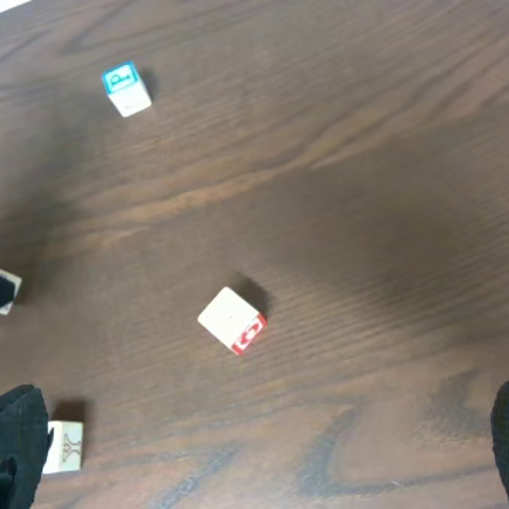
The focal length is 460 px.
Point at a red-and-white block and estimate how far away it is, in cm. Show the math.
Pixel: (231, 318)
Opposite edges: (210, 302), (253, 338)
Size in pixels = sqrt((253 - 210)**2 + (338 - 302)**2) = 56 px
Real size ~ 3.8 cm
Depth = focal length * real size / size in pixels = 460 * 3.8 / 56 = 31.2 cm
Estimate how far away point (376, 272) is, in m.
0.324
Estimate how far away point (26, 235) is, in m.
0.395
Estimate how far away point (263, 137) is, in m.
0.387
